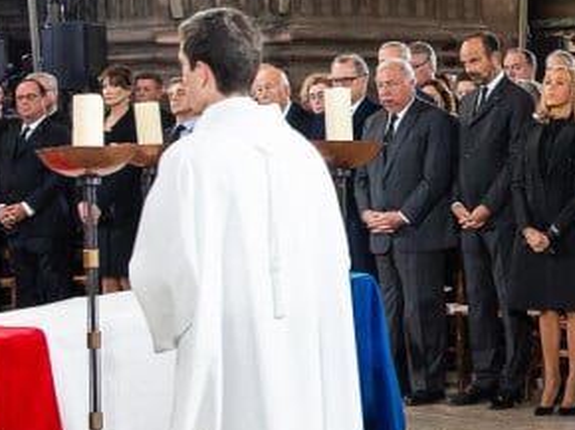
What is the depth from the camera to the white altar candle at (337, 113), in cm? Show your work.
Edge pixels: (338, 85), (339, 141)
Actual size parallel to the image plane ≈ 18.0 cm
Apparent size = √((339 − 338)² + (141 − 85)²) = 56 px
Focal length ≈ 1950 px
Distance = focal length × actual size / apparent size = 1950 × 18.0 / 56 = 626.8 cm
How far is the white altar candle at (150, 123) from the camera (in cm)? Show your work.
Edge pixels: (146, 101), (150, 146)
Actual size parallel to the image plane ≈ 14.3 cm
Apparent size = √((150 − 146)² + (146 − 101)²) = 45 px
Distance = focal length × actual size / apparent size = 1950 × 14.3 / 45 = 619.7 cm
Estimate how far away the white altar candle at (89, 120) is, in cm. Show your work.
Edge pixels: (88, 93), (87, 147)
Actual size parallel to the image plane ≈ 15.0 cm
Apparent size = √((88 − 87)² + (147 − 93)²) = 54 px
Distance = focal length × actual size / apparent size = 1950 × 15.0 / 54 = 541.7 cm
